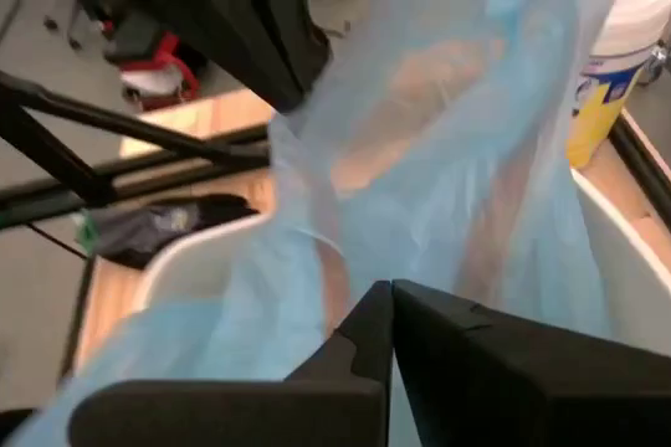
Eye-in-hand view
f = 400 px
[request] Going sideways, which direction moves the gripper toward the white bin at (657, 322): right or left?
[reply] Right
[request] to bring the white bin at (657, 322) to the yellow-lidded wipes canister at (636, 22), closer to camera or farther from camera?
[reply] Farther
[request] Image-space vertical direction needed to move the yellow-lidded wipes canister at (636, 22) onto the white bin at (657, 322): up or down?
[reply] Down
[request] Based on the image, should the gripper go left or right to retreat from the yellow-lidded wipes canister at (636, 22)?
[reply] Left
